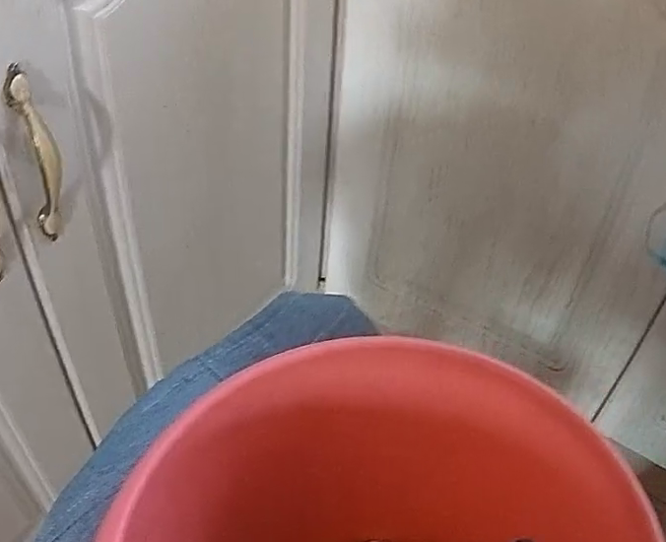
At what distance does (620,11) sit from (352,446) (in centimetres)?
45.0

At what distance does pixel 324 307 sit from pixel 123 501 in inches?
6.78

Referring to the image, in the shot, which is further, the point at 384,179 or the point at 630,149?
the point at 384,179

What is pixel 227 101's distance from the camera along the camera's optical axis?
0.526 m

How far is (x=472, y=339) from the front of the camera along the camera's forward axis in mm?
776

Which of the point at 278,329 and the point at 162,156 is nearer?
the point at 278,329

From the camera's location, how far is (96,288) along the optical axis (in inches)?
18.29

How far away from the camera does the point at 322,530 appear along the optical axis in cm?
34.0

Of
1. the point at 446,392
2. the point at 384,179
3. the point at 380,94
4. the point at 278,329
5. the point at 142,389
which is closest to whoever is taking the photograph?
the point at 446,392

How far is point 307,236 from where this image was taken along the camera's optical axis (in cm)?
77.7

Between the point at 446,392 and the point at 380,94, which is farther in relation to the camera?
the point at 380,94

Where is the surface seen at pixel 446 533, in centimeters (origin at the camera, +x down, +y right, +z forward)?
(14.4, 6.6, 31.1)

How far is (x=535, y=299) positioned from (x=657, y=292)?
15.0 centimetres

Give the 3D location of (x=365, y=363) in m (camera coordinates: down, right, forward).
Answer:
(0.039, 0.014, 0.256)

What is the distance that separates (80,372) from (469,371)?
35.9 cm

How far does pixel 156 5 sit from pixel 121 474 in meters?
0.333

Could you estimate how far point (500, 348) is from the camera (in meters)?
0.758

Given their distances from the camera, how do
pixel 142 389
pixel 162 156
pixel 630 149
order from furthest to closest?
1. pixel 142 389
2. pixel 630 149
3. pixel 162 156

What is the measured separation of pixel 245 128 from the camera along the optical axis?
56.8 centimetres

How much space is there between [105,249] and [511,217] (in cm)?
42.3

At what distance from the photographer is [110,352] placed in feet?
1.678

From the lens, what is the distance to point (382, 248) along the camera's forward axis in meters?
0.779

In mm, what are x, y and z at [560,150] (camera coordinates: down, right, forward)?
(-129, 228, 576)
